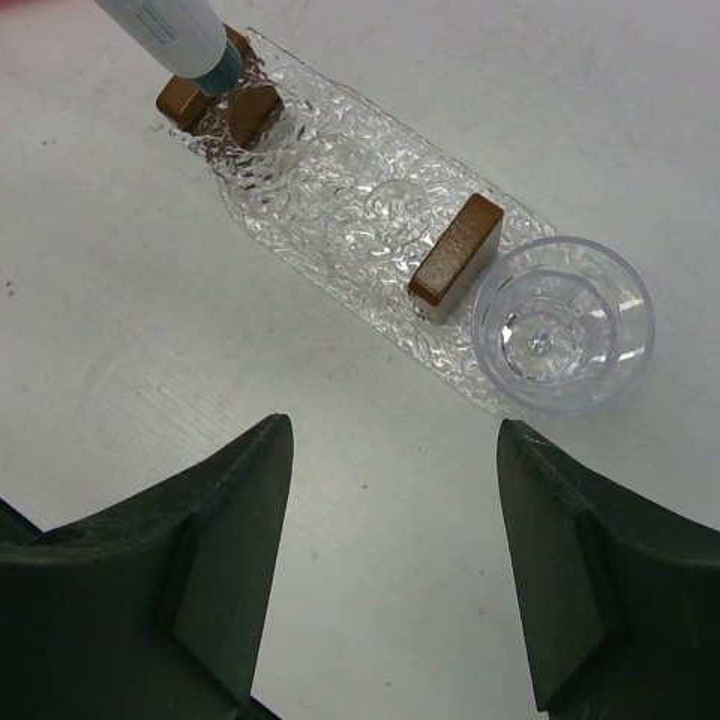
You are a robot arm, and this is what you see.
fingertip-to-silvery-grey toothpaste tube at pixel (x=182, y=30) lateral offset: 3 inches to the left
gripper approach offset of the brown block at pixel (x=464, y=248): 6 inches
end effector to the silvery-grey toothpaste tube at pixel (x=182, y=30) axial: 7 inches
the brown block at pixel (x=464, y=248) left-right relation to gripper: right
